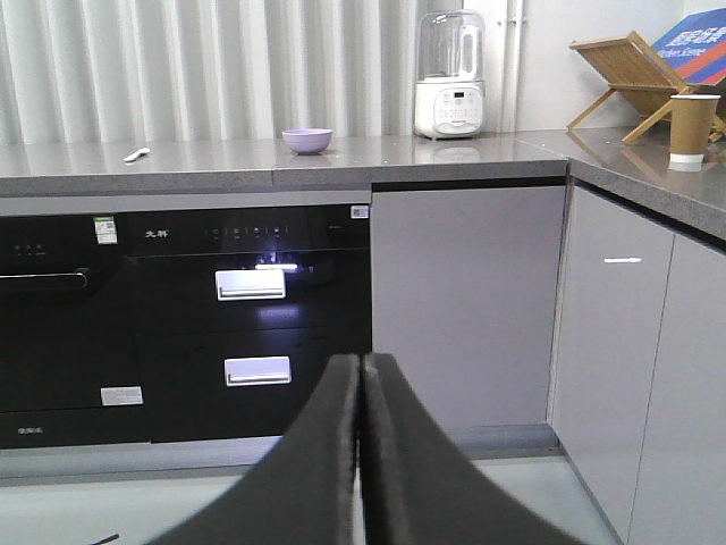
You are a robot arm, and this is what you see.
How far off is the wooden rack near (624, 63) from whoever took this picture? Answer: Around 157 cm.
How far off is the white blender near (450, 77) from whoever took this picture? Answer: Around 169 cm.
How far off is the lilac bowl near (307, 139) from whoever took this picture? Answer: Around 144 cm.
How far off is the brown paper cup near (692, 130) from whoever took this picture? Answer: Around 117 cm.
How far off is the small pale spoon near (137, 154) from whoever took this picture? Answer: Around 151 cm.
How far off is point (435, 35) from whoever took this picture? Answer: Around 177 cm.
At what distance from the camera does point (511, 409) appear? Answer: Around 149 cm.
